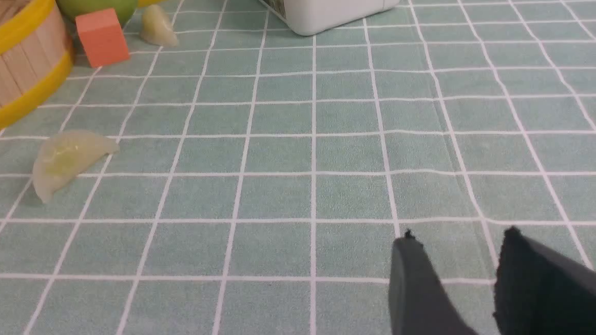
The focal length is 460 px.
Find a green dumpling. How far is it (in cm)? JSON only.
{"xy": [66, 158], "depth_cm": 30.9}
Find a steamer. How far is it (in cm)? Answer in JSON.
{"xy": [5, 84], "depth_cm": 35.5}
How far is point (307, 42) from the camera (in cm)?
43.4
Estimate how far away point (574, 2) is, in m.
0.459
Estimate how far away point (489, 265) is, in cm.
24.8
